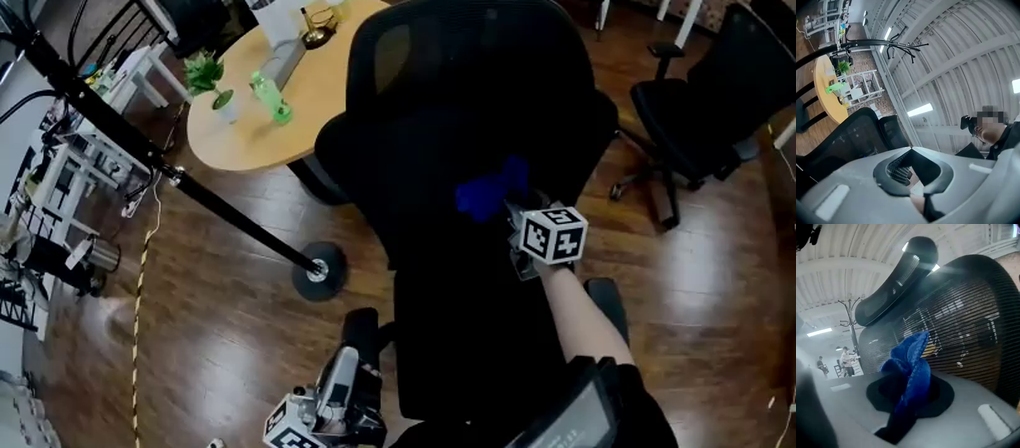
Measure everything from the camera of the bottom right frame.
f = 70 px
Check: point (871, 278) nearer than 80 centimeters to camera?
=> no
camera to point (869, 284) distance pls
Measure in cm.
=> around 159.8 centimeters
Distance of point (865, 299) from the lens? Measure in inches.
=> around 9.6 inches
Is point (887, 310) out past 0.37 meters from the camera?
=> no
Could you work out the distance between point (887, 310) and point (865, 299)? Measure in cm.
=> around 15.2 centimeters
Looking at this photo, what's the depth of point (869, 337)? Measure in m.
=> around 0.268 meters
